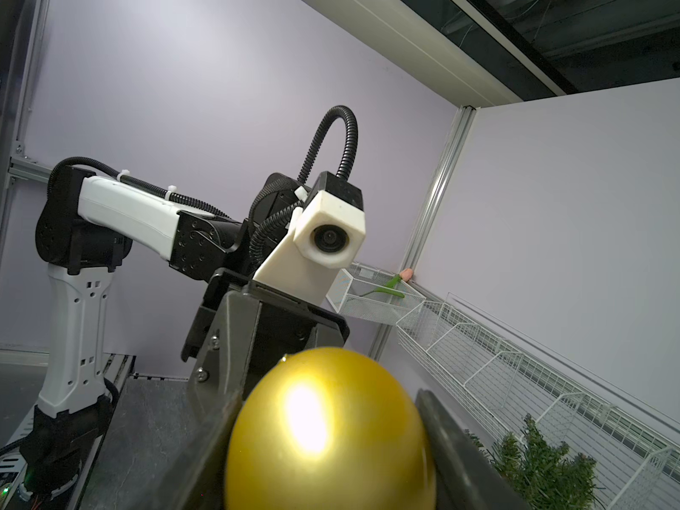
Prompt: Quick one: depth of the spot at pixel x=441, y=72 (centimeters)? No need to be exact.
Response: Approximately 82 centimeters.

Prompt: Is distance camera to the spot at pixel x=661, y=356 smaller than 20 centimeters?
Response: nope

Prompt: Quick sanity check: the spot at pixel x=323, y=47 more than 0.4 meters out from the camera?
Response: yep

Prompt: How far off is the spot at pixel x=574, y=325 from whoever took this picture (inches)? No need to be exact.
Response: 23 inches from the camera.

